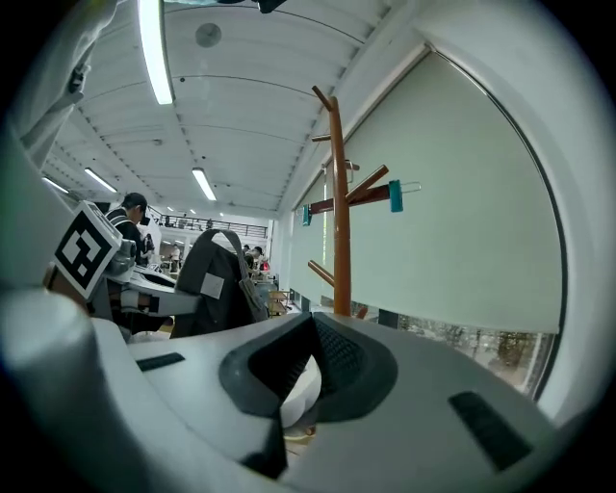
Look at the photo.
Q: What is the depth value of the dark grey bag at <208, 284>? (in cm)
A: I'd say 17.3 centimetres.
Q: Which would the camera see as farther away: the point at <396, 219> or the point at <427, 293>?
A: The point at <396, 219> is further.
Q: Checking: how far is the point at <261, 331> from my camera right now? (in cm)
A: About 7.5 centimetres.
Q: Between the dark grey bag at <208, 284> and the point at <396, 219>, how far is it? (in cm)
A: They're about 94.0 centimetres apart.
